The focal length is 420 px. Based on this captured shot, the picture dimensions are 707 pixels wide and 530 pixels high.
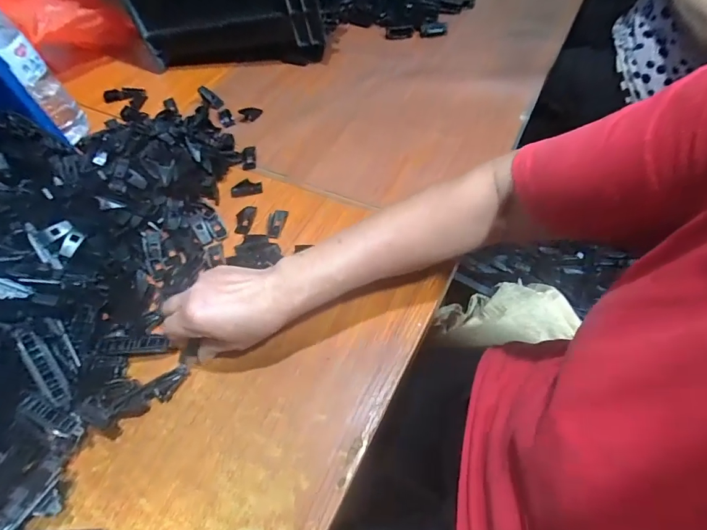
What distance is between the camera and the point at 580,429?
0.266 meters

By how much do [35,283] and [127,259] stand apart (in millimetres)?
89

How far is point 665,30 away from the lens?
775mm

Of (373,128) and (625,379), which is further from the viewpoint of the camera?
(373,128)

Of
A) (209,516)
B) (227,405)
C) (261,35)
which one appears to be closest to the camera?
(209,516)

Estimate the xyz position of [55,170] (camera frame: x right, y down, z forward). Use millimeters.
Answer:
(-369, -117, 516)

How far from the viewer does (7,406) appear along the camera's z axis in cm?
37.1

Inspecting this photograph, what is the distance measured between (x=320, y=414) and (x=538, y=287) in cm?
45.3

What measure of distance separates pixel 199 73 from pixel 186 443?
618 mm

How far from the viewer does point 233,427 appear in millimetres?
386

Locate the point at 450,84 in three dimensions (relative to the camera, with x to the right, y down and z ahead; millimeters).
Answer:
(152, -284, 654)

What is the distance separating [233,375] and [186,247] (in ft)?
0.581

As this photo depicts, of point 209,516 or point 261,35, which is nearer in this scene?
point 209,516

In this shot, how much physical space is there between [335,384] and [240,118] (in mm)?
449

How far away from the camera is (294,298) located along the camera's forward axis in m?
0.369

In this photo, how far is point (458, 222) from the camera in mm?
369

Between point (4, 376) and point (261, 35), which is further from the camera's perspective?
point (261, 35)

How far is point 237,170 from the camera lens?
57.7 centimetres

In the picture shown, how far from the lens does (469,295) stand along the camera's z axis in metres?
0.774

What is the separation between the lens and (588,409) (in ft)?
0.871

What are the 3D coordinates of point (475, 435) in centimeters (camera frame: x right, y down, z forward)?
(13.0, 18.2, 44.2)

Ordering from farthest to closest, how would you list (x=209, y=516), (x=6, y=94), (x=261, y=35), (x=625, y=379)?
(x=261, y=35)
(x=6, y=94)
(x=209, y=516)
(x=625, y=379)

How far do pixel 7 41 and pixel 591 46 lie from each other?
1.044 metres
